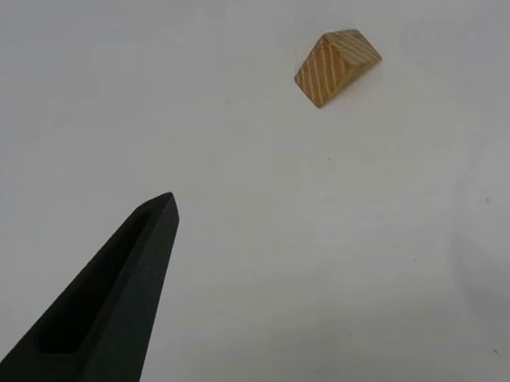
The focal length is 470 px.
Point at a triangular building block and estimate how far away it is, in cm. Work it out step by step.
Pixel: (336, 65)
Edge pixels: (301, 90), (364, 37)
Apparent span = √((364 - 301)² + (90 - 37)²) = 82 px
Physical span ≈ 4.7 cm
Distance from the camera = focal length × physical span / apparent span = 470 × 4.7 / 82 = 26.9 cm
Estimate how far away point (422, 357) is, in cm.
25.3
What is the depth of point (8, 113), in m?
0.28
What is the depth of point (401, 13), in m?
0.27
